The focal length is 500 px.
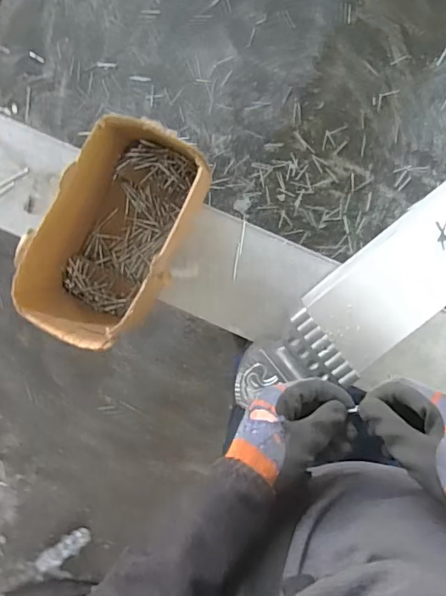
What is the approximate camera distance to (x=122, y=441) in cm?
143.8

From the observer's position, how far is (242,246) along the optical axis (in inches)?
27.44

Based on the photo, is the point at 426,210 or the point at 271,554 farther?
the point at 426,210

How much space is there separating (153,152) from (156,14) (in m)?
0.833

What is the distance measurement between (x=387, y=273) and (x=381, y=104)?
32.72 inches

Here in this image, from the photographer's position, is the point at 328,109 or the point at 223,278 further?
the point at 328,109

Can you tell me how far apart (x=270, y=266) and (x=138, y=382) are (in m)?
0.803

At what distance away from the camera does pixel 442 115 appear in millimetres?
1241

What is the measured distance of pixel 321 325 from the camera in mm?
594

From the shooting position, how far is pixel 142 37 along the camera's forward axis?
1.290 metres

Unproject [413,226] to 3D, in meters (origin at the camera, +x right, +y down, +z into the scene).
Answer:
(0.221, -0.084, 0.578)

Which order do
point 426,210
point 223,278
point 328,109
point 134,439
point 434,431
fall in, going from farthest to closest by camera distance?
point 134,439
point 328,109
point 223,278
point 426,210
point 434,431

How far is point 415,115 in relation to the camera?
124.5 centimetres

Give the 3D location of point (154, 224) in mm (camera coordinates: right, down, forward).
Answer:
(-94, -103, 691)

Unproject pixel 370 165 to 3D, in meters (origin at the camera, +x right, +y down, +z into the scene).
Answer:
(0.377, -0.338, 1.260)

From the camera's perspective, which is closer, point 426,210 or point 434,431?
point 434,431

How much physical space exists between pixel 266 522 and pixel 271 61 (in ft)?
3.774

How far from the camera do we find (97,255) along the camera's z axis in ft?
2.299

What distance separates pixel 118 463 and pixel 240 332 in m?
0.908

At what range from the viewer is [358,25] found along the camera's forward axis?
4.022 ft

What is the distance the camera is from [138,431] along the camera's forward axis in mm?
1423

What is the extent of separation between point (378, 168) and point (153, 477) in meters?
1.037

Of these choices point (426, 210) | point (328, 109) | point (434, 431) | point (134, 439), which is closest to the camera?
point (434, 431)
